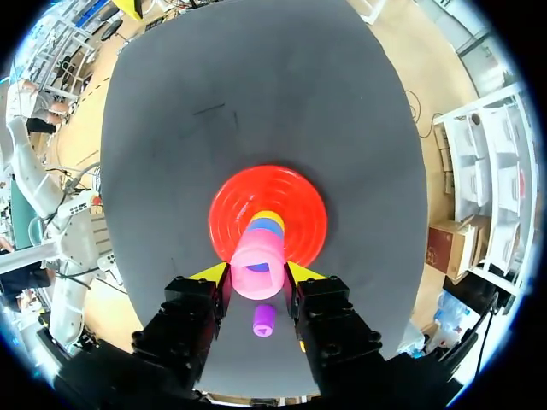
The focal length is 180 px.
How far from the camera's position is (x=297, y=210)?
0.24 metres

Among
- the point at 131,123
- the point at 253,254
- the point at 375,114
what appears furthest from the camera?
the point at 131,123

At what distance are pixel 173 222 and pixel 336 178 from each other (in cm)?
27.3

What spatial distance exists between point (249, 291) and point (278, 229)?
0.09 metres

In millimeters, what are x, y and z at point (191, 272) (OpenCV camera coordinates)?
(-129, 131, 285)

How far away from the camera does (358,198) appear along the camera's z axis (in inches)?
10.18

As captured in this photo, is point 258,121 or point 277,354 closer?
point 258,121

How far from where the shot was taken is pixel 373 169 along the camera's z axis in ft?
0.83

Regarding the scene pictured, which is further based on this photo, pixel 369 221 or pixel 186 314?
pixel 369 221

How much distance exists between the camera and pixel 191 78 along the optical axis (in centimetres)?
26.0

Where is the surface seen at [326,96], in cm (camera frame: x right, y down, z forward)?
(10.4, -17.0, 24.8)

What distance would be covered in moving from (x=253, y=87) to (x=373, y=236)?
31.8 centimetres

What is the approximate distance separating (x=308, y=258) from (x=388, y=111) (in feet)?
0.96

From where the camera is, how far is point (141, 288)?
0.30m

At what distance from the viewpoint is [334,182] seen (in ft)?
0.85

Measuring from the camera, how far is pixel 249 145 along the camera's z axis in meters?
0.26

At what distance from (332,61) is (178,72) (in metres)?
0.29

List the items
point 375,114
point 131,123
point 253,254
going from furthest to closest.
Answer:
point 131,123, point 375,114, point 253,254

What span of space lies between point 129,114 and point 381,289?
0.63m

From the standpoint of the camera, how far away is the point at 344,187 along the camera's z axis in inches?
10.19

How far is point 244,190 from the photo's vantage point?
0.803ft

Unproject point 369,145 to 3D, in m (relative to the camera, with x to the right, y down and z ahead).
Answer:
(0.173, -0.089, 0.250)

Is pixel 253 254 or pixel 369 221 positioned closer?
pixel 253 254
